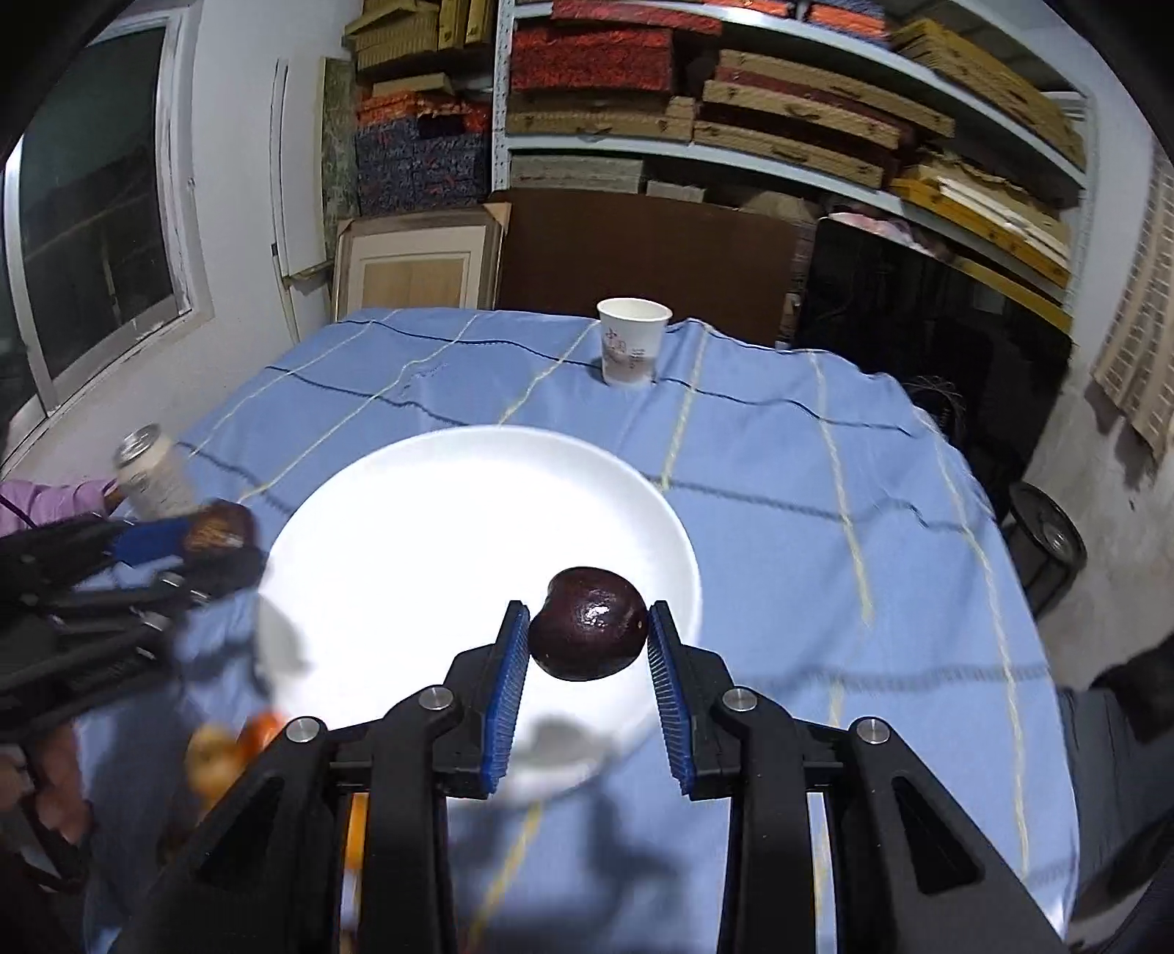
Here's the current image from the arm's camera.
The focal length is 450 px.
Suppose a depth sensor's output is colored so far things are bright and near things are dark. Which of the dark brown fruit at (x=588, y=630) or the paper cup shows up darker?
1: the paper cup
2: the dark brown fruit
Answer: 2
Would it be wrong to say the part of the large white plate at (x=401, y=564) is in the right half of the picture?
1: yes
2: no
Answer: 1
